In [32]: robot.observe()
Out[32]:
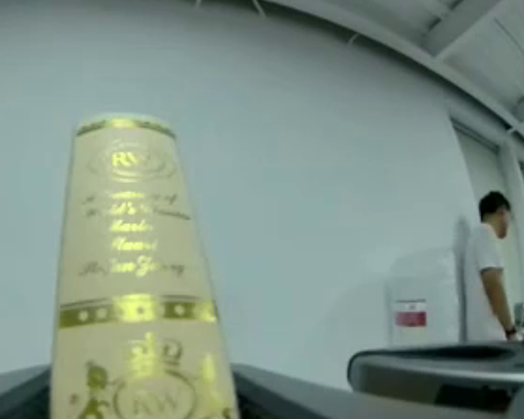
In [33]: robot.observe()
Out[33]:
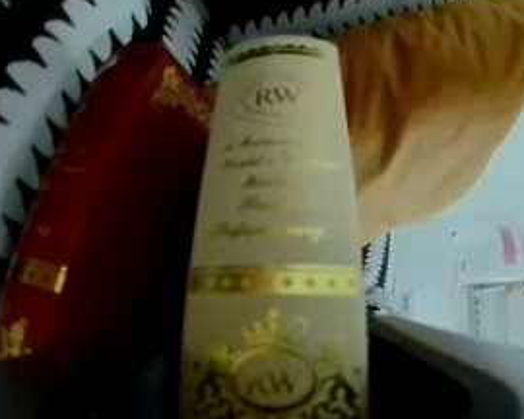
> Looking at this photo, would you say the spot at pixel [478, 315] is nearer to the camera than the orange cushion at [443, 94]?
No.
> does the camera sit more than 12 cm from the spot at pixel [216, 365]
No.
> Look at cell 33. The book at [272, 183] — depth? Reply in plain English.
Measured from the camera, the book at [272, 183] is 9.9 cm away.
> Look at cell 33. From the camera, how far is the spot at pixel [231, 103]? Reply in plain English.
The camera is separated from the spot at pixel [231, 103] by 11.3 cm.
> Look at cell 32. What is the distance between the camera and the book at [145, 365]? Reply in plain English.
The estimated depth of the book at [145, 365] from the camera is 6.7 cm.
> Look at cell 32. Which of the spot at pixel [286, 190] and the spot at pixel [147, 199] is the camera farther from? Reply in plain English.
Ranking the spot at pixel [286, 190] and the spot at pixel [147, 199] by depth, the farther comes out as the spot at pixel [286, 190].
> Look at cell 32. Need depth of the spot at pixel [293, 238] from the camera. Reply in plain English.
In camera coordinates, the spot at pixel [293, 238] has a depth of 116.8 cm.
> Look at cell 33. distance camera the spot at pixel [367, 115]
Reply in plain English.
Relative to the camera, the spot at pixel [367, 115] sits at a depth of 23.0 cm.
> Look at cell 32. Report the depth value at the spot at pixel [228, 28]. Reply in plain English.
The spot at pixel [228, 28] lies at roughly 145.3 cm from the camera.
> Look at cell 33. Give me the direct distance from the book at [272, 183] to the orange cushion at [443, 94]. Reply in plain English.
A straight line from the book at [272, 183] to the orange cushion at [443, 94] would be 20.7 cm long.
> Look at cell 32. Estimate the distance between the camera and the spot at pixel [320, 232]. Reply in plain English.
The spot at pixel [320, 232] lies at roughly 124.2 cm from the camera.
